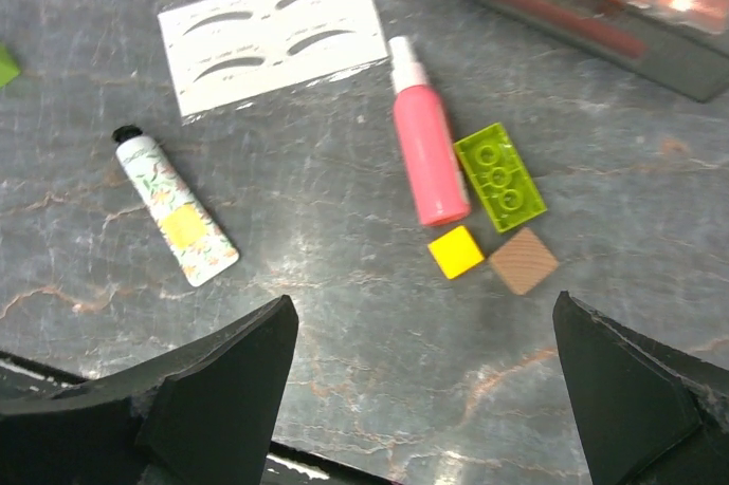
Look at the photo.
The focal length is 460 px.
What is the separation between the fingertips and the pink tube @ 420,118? 6.6 in, roughly.
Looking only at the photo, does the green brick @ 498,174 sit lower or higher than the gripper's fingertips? The green brick @ 498,174 is higher in the photo.
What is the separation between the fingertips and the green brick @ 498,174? 6.7 in, roughly.
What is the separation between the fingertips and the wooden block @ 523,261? 5.4 in, roughly.
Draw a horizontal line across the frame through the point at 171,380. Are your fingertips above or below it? The fingertips appear above the point at 171,380 in the frame.
